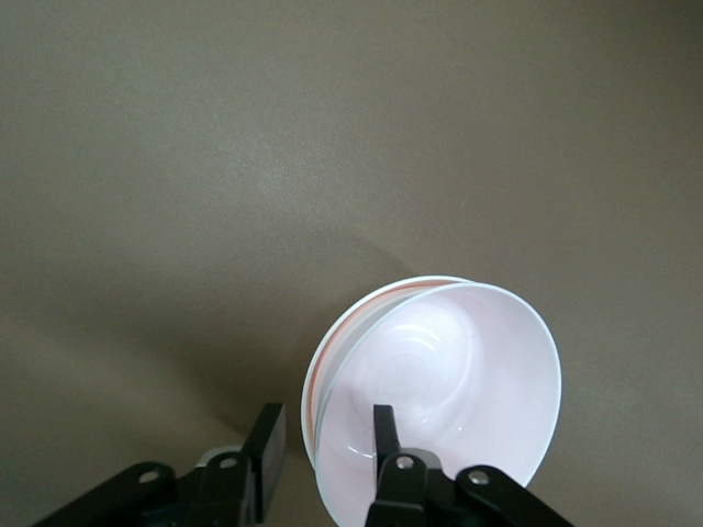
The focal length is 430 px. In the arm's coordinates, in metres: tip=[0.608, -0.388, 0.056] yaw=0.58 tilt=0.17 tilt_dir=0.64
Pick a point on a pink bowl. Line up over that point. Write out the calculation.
Pink bowl: at (439, 384)
Going straight down, the gripper lands at: (323, 409)
Offset right in the picture ≈ 0.066 m
Offset up in the picture ≈ -0.006 m (measured parallel to the ground, though from here the point appears above the landing spot)
Picture right, in the arm's axes = (cos(yaw), sin(yaw)) = (cos(0.58), sin(0.58)) = (0.836, 0.548)
Picture up, in the arm's axes = (-sin(yaw), cos(yaw)) = (-0.548, 0.836)
Move = offset right * picture right + offset up * picture up = 0.066 * (0.836, 0.548) + (-0.006) * (-0.548, 0.836) = (0.058, 0.031) m
Goal = tip + move = (0.608, -0.388) + (0.058, 0.031) = (0.666, -0.357) m
Distance to move = sqrt(0.058^2 + 0.031^2) = 0.066 m
Lined up to begin with (within 0.02 m)? 0.066 >= 0.02, so no
